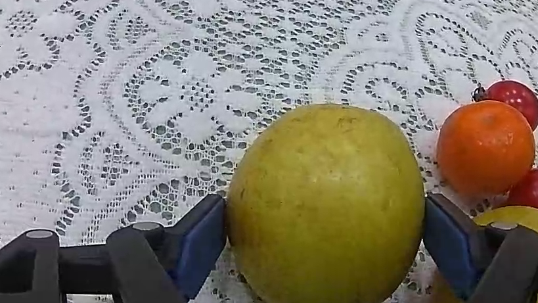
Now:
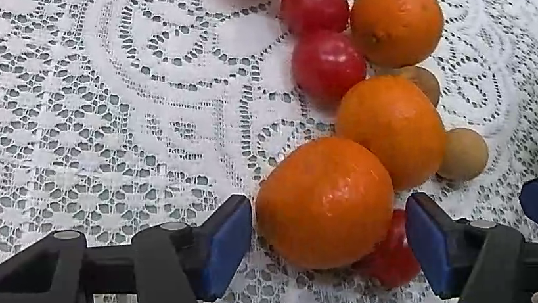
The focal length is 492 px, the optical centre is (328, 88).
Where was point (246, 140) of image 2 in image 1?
out of view
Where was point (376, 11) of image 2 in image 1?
out of view
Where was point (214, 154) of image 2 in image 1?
out of view
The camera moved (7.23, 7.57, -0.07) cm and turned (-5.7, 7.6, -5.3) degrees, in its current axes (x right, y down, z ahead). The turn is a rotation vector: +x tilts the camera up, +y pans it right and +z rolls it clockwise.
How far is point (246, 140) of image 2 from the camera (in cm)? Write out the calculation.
Same point in image 1: out of view, so can't triangulate
Depth ≈ 19.2 cm
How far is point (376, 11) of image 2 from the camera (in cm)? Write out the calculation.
Same point in image 1: out of view, so can't triangulate
Depth ≈ 22.3 cm
